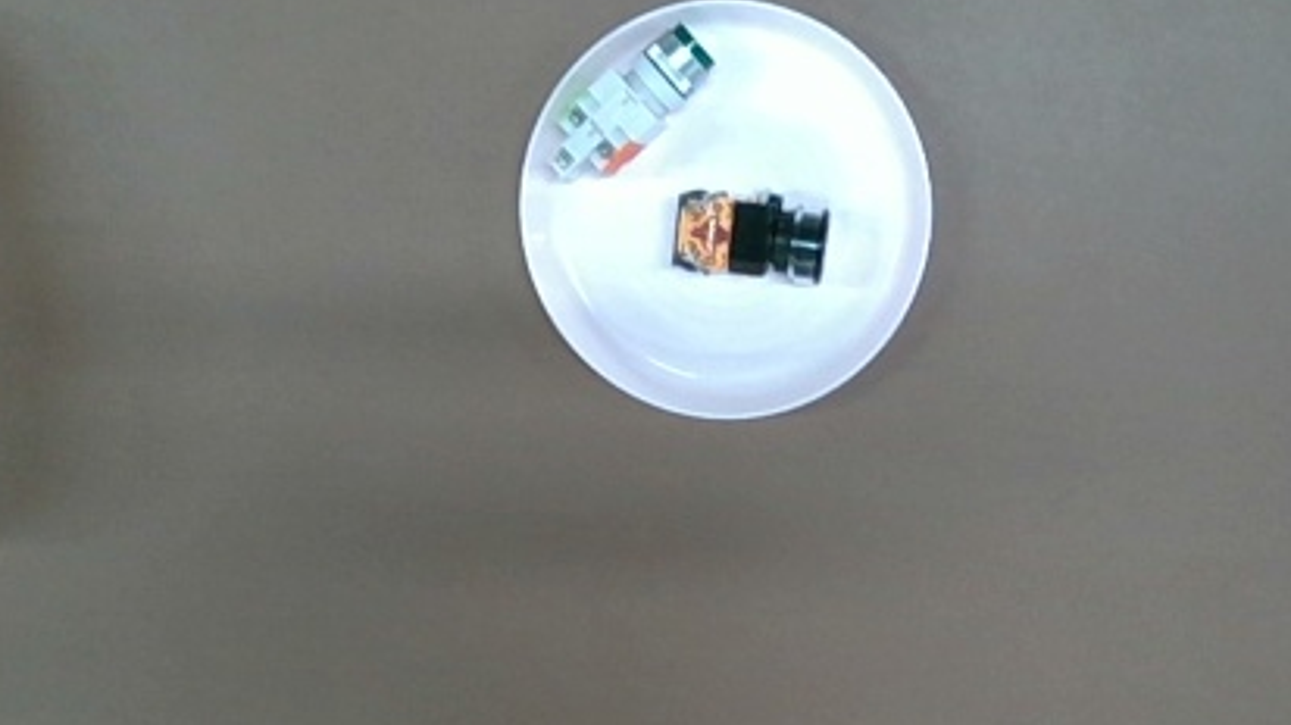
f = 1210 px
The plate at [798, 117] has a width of 18.4 cm.
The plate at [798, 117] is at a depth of 54.1 cm.
